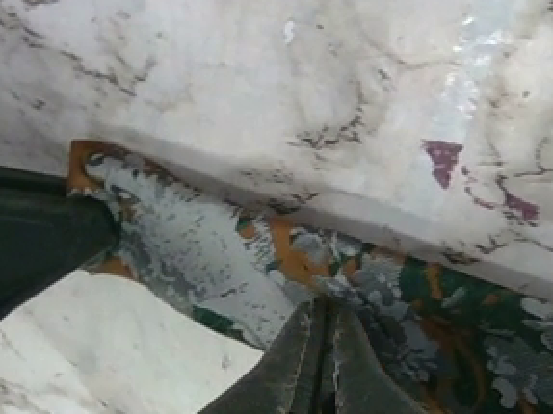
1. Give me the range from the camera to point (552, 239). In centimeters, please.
13.2
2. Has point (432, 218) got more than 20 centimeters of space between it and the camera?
no
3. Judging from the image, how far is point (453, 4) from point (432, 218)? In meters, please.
0.041
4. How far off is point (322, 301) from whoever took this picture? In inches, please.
5.9
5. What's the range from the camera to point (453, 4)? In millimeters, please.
127
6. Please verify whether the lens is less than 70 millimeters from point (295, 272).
no
